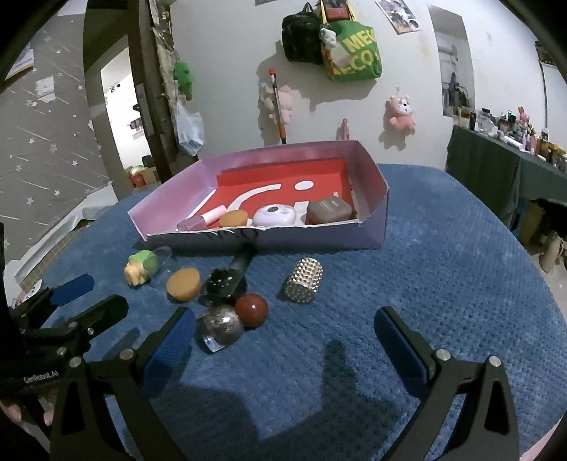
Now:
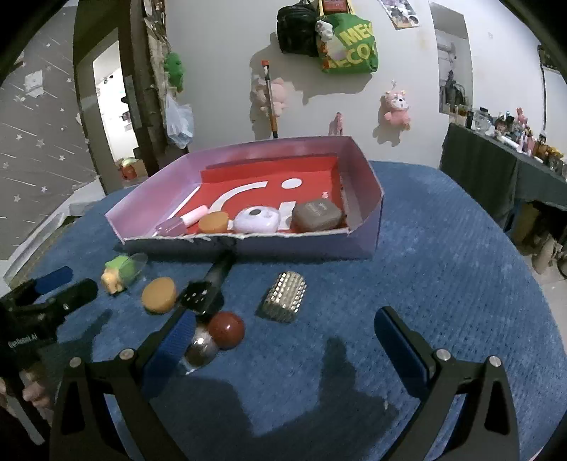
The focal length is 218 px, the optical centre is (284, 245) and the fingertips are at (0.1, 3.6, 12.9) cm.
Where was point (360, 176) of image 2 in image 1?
[368, 177]
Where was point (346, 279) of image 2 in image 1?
[358, 266]
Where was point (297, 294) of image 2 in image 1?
[315, 276]
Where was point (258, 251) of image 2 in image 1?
[278, 242]
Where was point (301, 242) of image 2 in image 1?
[317, 232]
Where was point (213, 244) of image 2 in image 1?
[236, 236]
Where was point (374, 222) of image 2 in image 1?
[381, 215]
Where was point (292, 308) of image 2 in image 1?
[311, 288]
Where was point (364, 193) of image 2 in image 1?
[372, 191]
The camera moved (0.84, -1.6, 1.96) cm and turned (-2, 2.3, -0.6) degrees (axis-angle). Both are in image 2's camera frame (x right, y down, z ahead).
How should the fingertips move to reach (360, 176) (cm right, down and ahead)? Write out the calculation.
In image 1: (368, 177)
Lens distortion: small
Without the rotation = (368, 177) rotated by (2, -2.3, 0.6) degrees = (360, 170)
Disparity in y = 170 - 176 = -6 px, too small to triangulate
Depth ~ 24.6 cm
Right of the camera ~ 9.4 cm
Down from the camera ~ -8.5 cm
From the fingertips = (right, down, depth) - fingertips = (9.4, -8.5, 24.6) - (0.1, 3.6, 12.9) = (9.3, -12.1, 11.7) cm
Would the fingertips close on that exact spot? no
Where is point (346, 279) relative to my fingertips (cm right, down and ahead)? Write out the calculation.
In image 1: (358, 266)
Lens distortion: small
Without the rotation = (358, 266) rotated by (2, -2.3, 0.6) degrees = (348, 259)
Disparity in y = 259 - 279 = -20 px
Pixels from centre = 259 - 245 = 14 px
Depth = (focal length * move down - pixels from centre * move ahead) / disparity = (218 * (-1.6) - 14 * 1.96) / (-20) = (-348.8 - 27.44) / (-20) = -376.24 / (-20) = 18.8 cm
Right of the camera ~ 5.6 cm
Down from the camera ~ 3.0 cm
From the fingertips = (right, down, depth) - fingertips = (5.6, 3.0, 18.8) - (0.1, 3.6, 12.9) = (5.5, -0.6, 5.9) cm
Would the fingertips close on that exact spot? no
